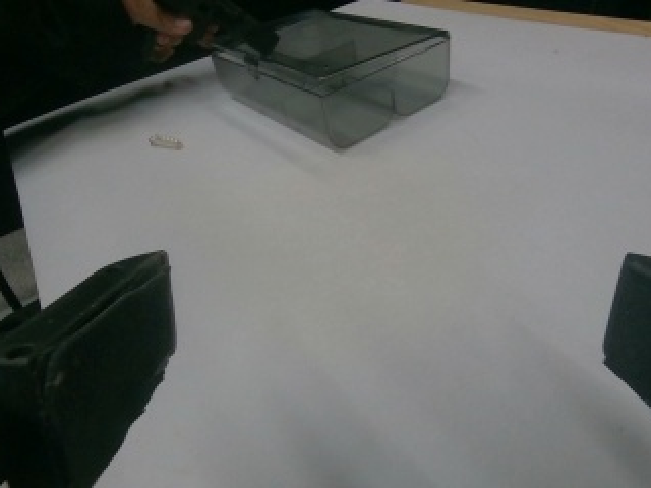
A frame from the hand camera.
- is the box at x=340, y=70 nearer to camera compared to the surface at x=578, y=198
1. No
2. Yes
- 1
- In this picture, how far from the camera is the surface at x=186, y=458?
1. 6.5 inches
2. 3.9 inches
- 1
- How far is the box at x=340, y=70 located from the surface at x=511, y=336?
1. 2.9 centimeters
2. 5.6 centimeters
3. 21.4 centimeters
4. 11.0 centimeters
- 3
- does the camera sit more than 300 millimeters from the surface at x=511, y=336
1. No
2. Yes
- 1
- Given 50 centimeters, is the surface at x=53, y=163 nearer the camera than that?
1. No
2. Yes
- 2
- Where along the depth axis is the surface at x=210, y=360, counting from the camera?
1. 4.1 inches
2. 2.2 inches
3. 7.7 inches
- 3
